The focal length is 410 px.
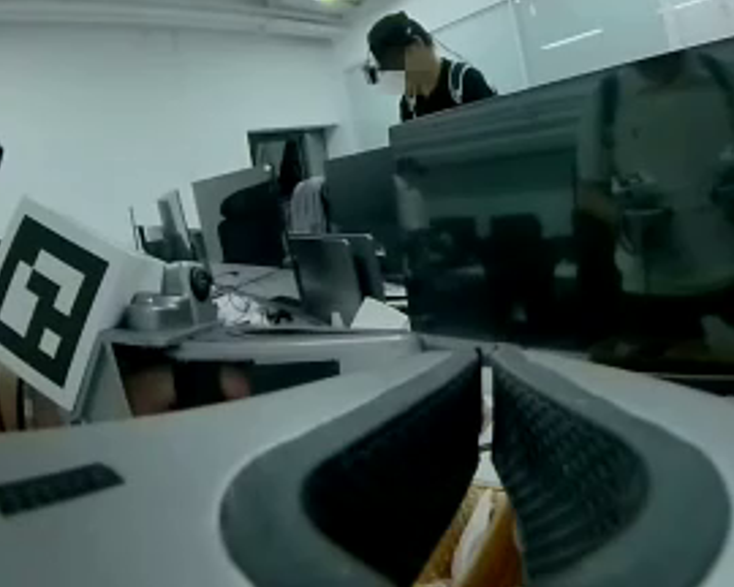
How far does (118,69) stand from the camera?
3.33 metres

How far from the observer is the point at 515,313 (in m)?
0.52

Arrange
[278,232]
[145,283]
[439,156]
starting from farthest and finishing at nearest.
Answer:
[278,232] > [439,156] > [145,283]

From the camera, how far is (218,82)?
3.80 meters

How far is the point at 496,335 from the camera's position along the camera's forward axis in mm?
558

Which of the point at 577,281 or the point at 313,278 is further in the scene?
the point at 313,278

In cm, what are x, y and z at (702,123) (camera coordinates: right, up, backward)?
(31.6, 14.3, -28.0)

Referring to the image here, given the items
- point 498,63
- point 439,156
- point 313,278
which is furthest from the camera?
point 498,63

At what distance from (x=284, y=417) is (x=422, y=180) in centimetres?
54.5

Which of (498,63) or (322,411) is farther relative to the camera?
(498,63)

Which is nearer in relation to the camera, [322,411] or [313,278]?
[322,411]

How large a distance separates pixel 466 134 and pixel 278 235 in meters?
0.65

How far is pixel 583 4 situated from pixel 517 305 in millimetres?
2838

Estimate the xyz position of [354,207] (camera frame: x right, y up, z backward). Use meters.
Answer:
(-0.044, 0.266, -1.321)

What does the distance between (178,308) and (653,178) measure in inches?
16.27

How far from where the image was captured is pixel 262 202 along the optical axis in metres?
1.07

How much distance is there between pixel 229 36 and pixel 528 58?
10.036 feet

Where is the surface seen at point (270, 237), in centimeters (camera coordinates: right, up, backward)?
(-24.6, 13.3, -108.1)

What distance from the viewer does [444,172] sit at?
0.55m

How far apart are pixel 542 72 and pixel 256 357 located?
3.18 metres

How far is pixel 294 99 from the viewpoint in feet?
13.85

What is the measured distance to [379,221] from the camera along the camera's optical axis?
1.24 m

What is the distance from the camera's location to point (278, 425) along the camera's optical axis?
7.9cm
